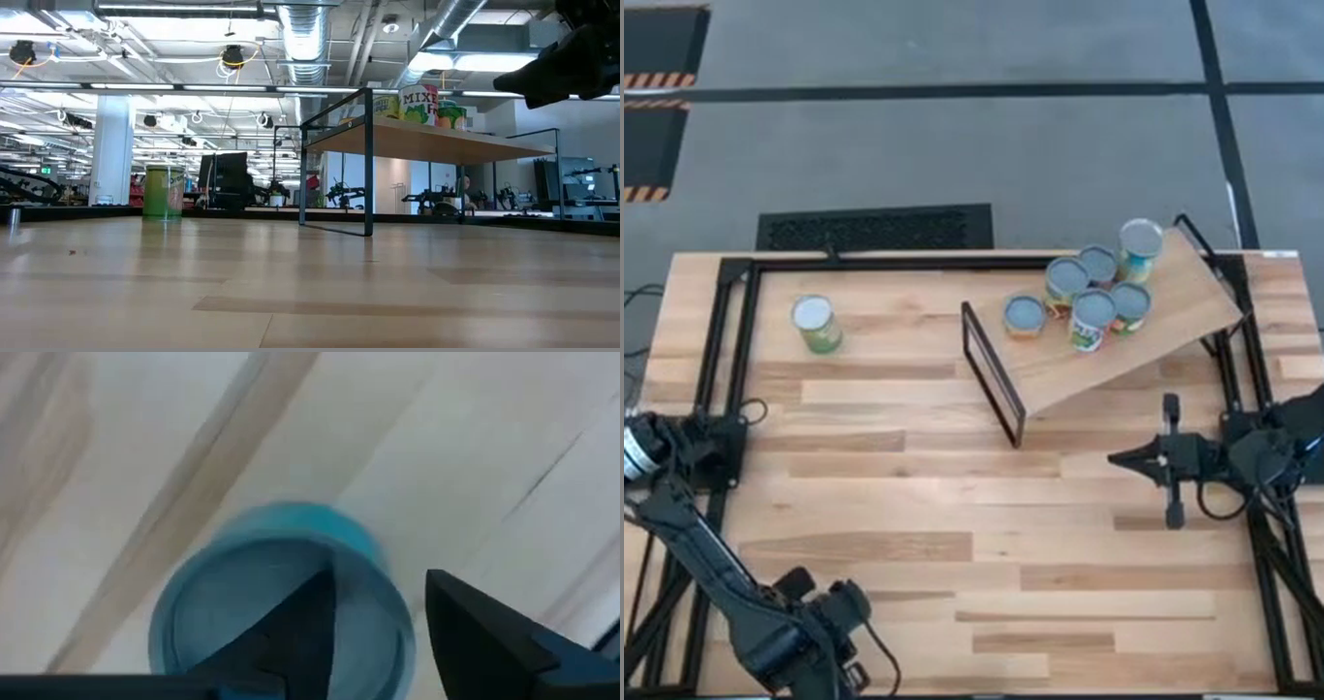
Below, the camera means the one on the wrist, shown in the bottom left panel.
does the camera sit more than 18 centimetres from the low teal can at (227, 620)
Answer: nope
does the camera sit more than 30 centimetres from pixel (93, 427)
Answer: nope
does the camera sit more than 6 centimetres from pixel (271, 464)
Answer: yep
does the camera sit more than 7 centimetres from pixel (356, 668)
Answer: yep
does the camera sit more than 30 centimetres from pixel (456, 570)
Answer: nope
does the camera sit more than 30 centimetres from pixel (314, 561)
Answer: nope
